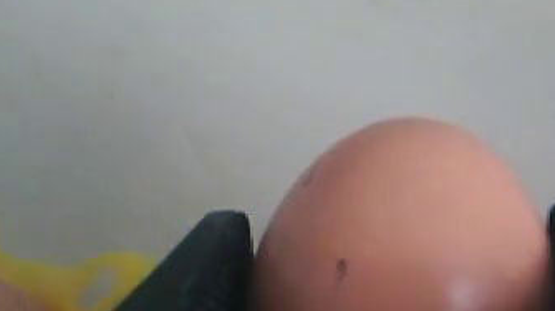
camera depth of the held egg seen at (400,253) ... 9.7 centimetres
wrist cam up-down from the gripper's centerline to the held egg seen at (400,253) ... up 1.6 centimetres
